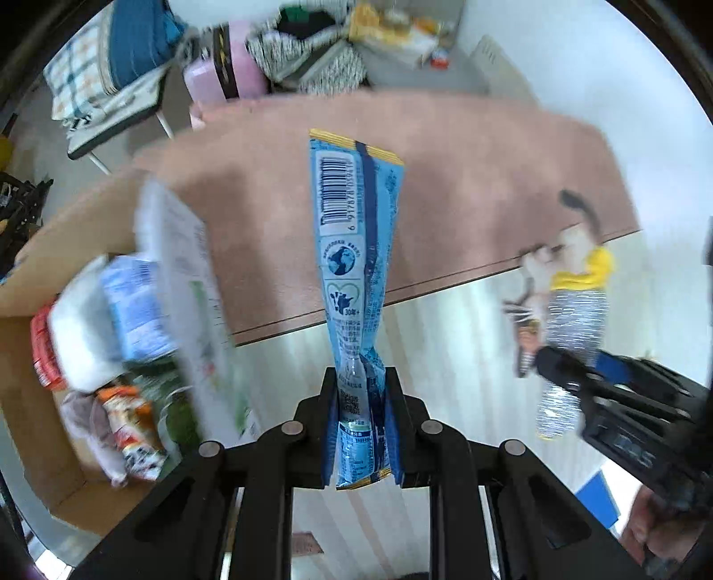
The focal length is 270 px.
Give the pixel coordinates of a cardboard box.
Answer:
(49, 451)

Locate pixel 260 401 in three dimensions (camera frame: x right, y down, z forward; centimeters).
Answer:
(-9.3, 9.3, 23.4)

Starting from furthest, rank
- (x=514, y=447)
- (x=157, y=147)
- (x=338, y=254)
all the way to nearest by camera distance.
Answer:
(x=157, y=147), (x=338, y=254), (x=514, y=447)

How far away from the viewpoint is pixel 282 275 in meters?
0.246

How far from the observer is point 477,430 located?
0.893ft

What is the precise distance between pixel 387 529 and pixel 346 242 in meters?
0.349

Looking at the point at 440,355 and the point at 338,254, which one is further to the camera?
the point at 440,355

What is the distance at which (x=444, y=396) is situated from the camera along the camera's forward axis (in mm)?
266

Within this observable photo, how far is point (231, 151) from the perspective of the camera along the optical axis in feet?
0.782

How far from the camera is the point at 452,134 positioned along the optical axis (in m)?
0.274

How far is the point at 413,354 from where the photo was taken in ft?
0.860

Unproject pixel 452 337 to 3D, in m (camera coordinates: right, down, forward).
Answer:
(0.096, 0.035, 0.268)

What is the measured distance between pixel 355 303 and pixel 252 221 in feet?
0.629

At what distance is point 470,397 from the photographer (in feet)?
0.889

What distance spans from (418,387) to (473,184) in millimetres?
235

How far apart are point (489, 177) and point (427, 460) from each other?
322 mm

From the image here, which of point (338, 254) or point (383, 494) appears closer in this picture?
point (338, 254)

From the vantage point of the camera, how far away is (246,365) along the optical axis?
234 mm
